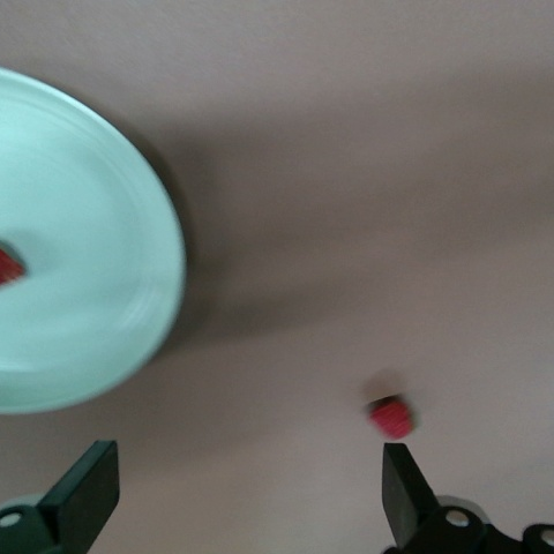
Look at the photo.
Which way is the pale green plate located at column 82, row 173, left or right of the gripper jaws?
Left.
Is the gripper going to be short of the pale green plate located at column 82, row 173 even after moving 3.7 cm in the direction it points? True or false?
True.
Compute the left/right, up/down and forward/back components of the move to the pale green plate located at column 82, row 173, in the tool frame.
Left by 9.9 cm; up by 11.4 cm; forward by 9.2 cm.
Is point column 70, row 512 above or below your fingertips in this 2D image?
Below.
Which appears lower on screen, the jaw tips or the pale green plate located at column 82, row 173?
The jaw tips.
